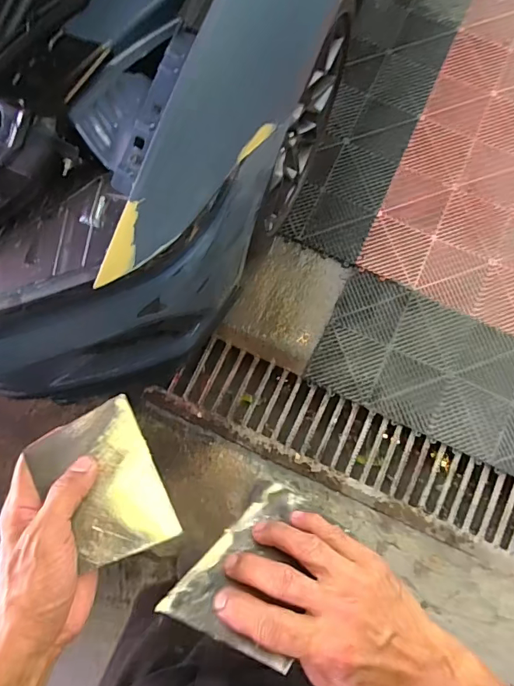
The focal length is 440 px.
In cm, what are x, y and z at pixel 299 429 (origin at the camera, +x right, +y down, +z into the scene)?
(13.0, 26.2, 134.4)

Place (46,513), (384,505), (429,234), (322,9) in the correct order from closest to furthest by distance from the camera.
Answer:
(46,513), (322,9), (384,505), (429,234)

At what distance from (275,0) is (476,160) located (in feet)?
3.814

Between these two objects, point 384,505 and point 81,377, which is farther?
point 384,505

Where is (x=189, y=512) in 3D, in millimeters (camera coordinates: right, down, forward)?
(-191, 478, 1254)

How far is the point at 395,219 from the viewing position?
4.817ft

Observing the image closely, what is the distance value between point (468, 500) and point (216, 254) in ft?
3.516

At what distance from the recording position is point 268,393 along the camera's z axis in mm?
1368

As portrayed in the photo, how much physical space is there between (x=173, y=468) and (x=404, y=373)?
0.749 meters

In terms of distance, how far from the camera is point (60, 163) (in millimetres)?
649

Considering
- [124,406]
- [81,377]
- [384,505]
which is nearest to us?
[124,406]

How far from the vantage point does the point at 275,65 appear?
70.4 cm

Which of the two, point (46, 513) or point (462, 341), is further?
point (462, 341)

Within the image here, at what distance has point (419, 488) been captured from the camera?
1.317 meters

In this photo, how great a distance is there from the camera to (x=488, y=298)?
1.410m

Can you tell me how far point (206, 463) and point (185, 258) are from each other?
29.28 inches

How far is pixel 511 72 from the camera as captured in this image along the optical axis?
1645mm

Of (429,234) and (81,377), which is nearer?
(81,377)

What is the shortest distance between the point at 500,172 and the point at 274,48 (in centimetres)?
117.8

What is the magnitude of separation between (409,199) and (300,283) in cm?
48.4

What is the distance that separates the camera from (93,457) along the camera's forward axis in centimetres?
35.7

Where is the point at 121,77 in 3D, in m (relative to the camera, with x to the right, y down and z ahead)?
(-0.198, -0.388, 0.640)

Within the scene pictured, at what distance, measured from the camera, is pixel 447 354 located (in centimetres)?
135.3
